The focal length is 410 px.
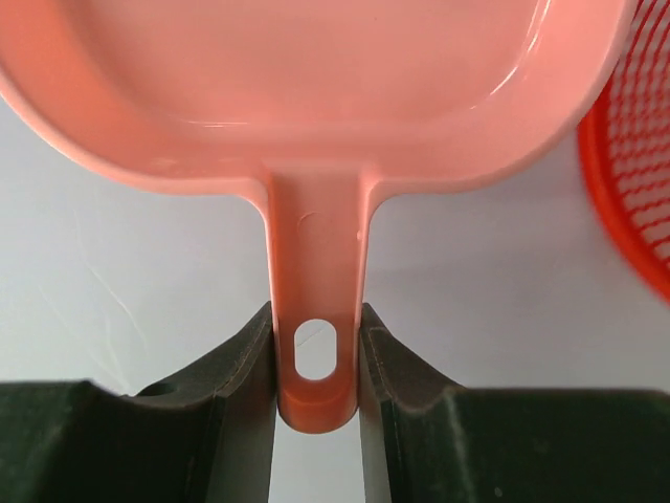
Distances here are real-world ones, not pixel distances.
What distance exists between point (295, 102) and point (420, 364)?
0.081 m

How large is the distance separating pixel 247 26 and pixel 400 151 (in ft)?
0.176

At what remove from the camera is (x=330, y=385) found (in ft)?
0.399

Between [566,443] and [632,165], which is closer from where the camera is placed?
[566,443]

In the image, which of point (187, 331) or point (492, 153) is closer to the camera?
point (492, 153)

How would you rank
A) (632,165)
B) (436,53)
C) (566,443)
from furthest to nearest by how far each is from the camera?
1. (632,165)
2. (436,53)
3. (566,443)

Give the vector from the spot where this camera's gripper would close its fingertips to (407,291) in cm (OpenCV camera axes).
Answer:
(4.6, 0.1, 8.2)

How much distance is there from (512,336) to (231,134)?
22.4 cm

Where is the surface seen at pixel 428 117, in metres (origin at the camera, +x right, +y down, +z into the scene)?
(0.027, -0.041, 0.121)

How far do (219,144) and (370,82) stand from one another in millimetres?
46

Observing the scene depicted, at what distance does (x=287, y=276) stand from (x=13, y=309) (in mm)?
256

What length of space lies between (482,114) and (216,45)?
77mm

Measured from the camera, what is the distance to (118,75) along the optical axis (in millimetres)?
110

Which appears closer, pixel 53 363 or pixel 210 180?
pixel 210 180

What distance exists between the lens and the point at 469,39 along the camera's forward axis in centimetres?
11.2

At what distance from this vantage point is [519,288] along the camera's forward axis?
10.35 inches

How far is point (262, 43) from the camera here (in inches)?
4.43

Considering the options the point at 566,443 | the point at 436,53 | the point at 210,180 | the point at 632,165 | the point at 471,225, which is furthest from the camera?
the point at 632,165

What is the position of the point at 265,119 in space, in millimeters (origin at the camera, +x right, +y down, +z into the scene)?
(-21, -40, 120)

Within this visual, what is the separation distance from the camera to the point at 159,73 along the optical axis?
0.112 m

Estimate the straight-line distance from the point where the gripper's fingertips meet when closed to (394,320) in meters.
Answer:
0.092

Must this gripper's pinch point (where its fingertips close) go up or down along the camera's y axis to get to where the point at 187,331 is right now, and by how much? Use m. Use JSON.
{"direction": "down", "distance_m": 0.034}

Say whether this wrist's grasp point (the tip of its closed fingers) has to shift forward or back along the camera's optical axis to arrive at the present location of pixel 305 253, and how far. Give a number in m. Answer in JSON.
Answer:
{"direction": "back", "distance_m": 0.044}

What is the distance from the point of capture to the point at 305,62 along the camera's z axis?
0.115 metres

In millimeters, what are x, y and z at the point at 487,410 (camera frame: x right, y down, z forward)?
(12, 12, 32)

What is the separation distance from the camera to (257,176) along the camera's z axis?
0.094 metres

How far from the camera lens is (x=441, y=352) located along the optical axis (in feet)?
0.803
